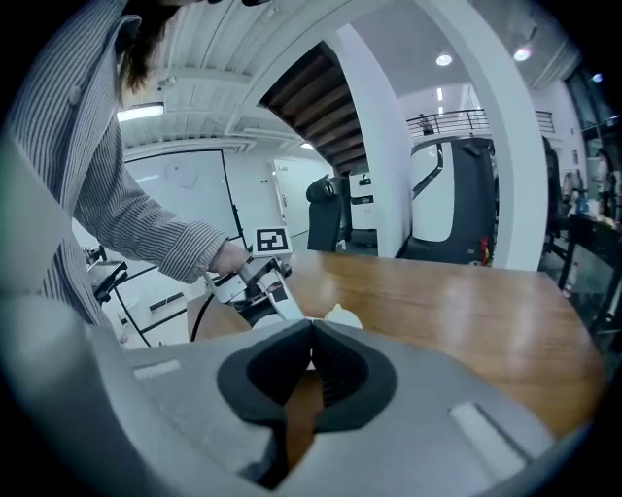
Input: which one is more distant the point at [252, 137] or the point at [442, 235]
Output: the point at [252, 137]
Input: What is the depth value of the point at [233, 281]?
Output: 19.0 cm
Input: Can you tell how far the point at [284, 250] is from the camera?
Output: 22.6 cm
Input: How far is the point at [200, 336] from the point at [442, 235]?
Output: 145.2 cm
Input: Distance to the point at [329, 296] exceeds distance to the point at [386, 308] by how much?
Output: 8.4 cm
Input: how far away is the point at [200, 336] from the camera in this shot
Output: 27.0 cm
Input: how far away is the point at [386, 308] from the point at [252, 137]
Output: 340.3 cm
